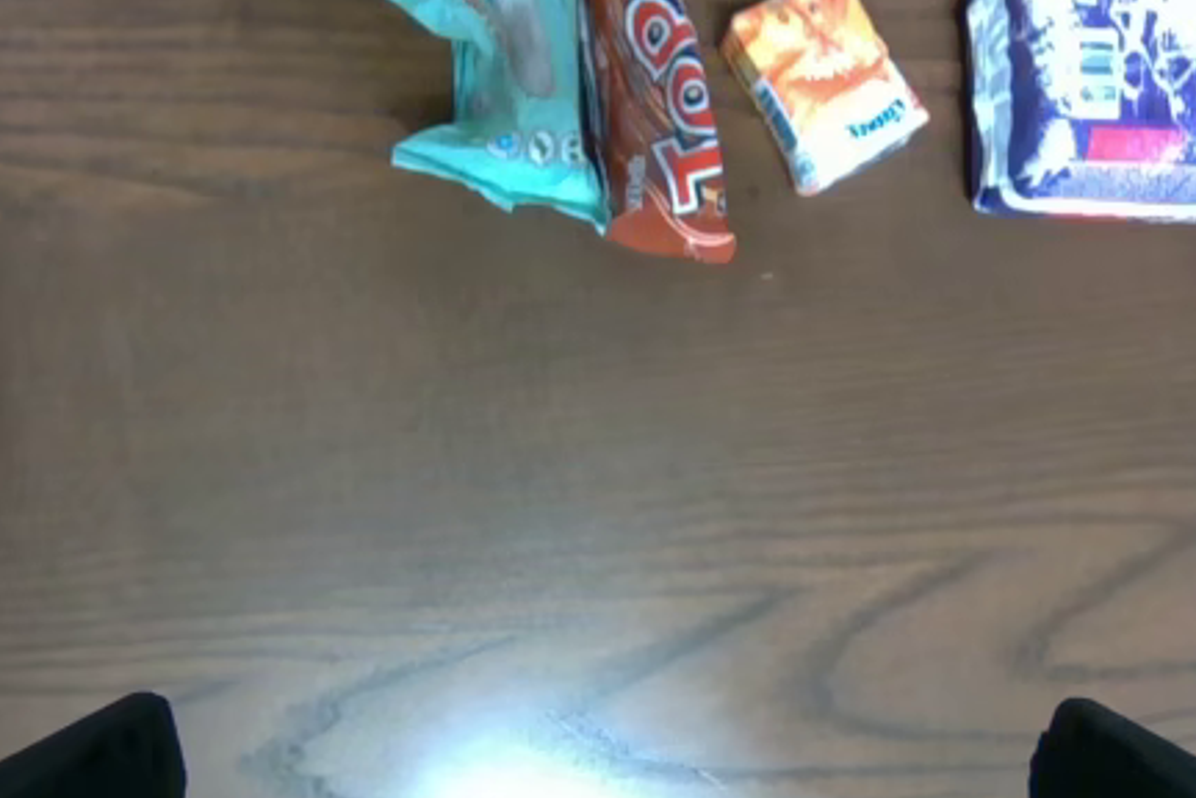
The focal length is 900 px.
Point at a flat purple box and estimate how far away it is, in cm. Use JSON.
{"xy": [1144, 70], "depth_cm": 32.7}
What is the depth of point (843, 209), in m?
0.373
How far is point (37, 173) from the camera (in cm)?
33.4
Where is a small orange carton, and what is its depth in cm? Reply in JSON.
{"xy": [823, 78], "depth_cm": 34.1}
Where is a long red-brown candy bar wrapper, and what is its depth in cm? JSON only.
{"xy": [651, 98], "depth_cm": 33.0}
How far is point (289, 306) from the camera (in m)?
0.345
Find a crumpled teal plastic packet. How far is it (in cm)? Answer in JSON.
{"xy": [499, 84], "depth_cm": 31.9}
